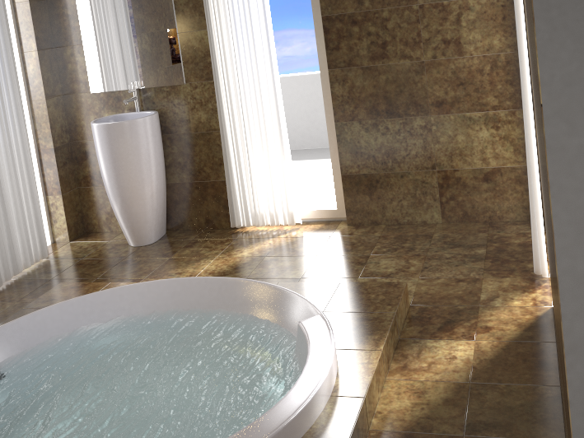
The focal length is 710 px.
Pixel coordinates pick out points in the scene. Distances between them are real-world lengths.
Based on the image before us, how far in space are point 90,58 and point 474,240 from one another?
9.73 ft

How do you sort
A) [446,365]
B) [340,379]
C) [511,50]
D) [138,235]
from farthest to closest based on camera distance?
1. [138,235]
2. [511,50]
3. [446,365]
4. [340,379]

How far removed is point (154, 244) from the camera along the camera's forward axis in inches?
200

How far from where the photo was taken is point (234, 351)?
10.7 feet

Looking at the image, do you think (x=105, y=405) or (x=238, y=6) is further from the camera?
(x=238, y=6)

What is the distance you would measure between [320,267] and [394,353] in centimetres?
111

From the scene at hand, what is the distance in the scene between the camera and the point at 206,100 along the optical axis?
4934mm

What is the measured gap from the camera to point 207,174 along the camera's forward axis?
512 cm

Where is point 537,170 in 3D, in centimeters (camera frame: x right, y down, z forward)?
(121, -24, 353)

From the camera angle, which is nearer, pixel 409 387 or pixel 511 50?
pixel 409 387

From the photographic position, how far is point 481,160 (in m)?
4.49

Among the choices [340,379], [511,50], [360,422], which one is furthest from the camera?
[511,50]

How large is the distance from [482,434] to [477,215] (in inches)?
86.3

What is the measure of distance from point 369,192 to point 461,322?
5.08 ft

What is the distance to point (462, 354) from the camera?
3.14m

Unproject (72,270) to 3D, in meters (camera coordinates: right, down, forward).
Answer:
(-1.42, 0.32, 4.81)

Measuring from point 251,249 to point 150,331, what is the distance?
1.28 metres

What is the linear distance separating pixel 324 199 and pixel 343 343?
8.73 feet

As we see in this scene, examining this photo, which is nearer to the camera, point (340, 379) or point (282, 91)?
point (340, 379)

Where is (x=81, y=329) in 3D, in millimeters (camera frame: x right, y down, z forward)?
(-1032, 526, 3683)

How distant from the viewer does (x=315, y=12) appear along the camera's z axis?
15.1ft

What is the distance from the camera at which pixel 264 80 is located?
4.74 metres

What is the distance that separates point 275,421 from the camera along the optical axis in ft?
8.18
